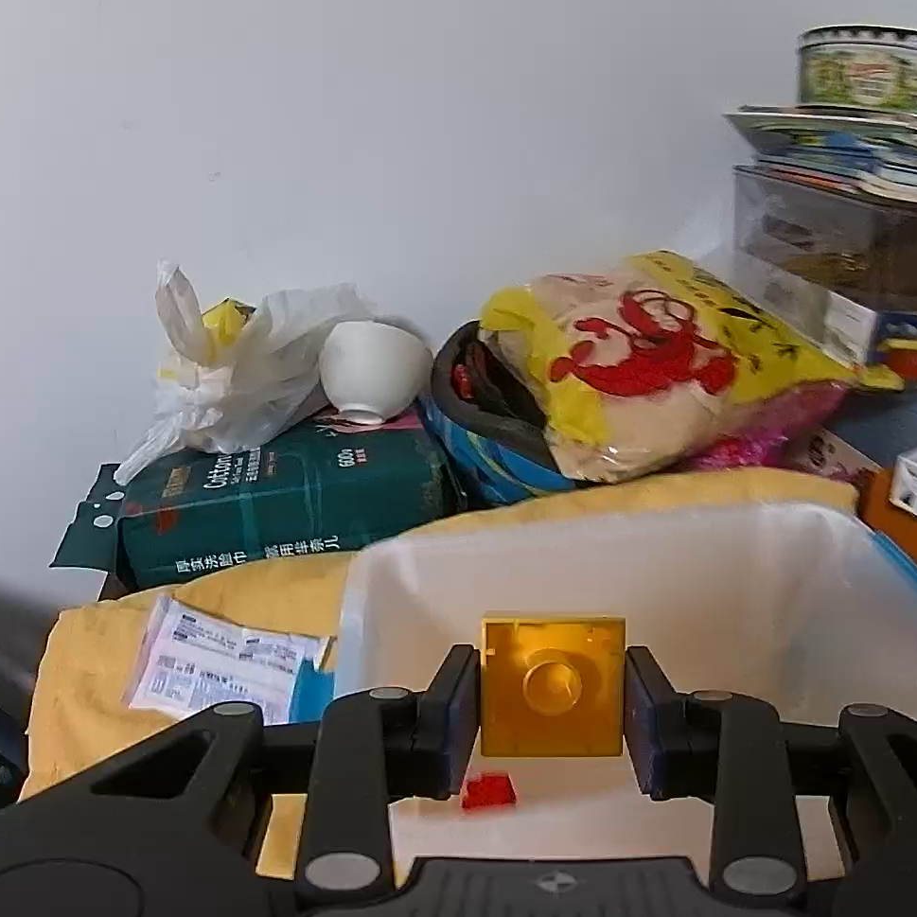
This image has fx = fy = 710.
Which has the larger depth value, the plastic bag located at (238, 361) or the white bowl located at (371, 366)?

the white bowl

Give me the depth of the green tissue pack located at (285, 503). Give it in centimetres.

50.7 centimetres

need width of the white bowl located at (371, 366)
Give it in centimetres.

9.5 centimetres

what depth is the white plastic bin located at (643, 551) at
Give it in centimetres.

37.7 centimetres

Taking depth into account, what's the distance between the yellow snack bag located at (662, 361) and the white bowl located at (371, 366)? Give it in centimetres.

23.7 centimetres

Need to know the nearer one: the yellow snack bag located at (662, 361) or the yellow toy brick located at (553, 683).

the yellow toy brick

